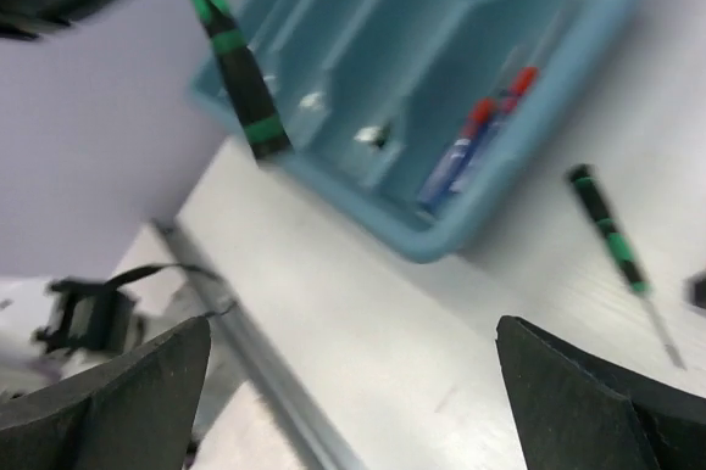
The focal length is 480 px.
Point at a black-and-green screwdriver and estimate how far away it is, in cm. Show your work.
Pixel: (583, 182)
Edges: (575, 167), (678, 367)
Size in the image = √((678 - 575)² + (367 - 167)²) = 225 px
Physical size ≈ 14.5 cm
Depth = focal length · physical size / size in the image = 480 · 14.5 / 225 = 30.9 cm
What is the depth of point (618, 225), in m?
0.32
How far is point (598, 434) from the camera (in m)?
0.09
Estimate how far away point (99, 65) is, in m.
0.62
